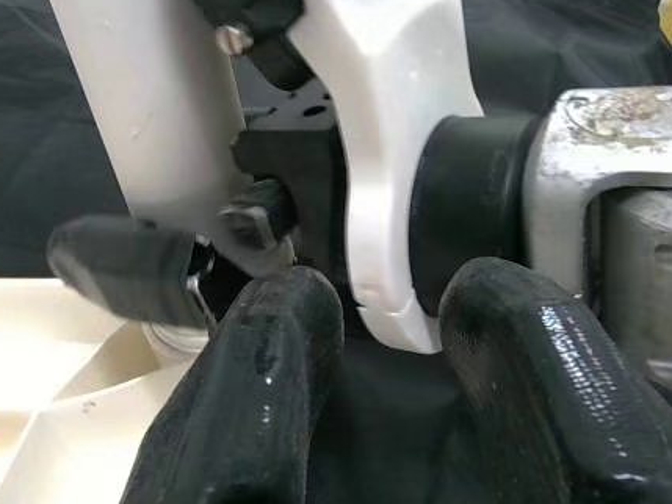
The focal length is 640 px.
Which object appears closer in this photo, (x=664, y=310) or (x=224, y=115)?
(x=664, y=310)

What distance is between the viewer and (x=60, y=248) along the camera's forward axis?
17.1 centimetres

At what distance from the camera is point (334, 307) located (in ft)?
0.32

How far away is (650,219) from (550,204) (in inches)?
0.65

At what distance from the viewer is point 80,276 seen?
0.17 meters

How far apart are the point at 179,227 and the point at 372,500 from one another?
96 mm

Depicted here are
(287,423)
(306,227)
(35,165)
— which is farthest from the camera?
(35,165)

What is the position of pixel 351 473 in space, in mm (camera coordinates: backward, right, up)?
(-191, 5, -67)

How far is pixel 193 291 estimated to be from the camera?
14.5 centimetres

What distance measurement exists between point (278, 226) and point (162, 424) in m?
0.09

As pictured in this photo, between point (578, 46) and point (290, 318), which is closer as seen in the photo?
point (290, 318)

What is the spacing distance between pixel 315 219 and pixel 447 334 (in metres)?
0.06

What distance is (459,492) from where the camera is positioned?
185 millimetres

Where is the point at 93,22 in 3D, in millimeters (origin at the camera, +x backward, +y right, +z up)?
(-144, -55, 52)

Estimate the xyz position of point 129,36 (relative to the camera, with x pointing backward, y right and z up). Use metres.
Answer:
(-0.144, -0.047, 0.049)

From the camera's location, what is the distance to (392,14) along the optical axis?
0.12 meters

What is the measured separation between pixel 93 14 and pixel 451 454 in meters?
0.15

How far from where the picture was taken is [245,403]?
0.06 meters

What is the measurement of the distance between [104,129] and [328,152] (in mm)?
67

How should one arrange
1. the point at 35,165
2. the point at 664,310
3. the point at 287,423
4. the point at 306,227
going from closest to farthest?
1. the point at 287,423
2. the point at 664,310
3. the point at 306,227
4. the point at 35,165

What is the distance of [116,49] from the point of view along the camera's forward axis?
14.7 cm

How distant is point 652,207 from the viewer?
10.1cm

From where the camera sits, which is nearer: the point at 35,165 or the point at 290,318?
the point at 290,318
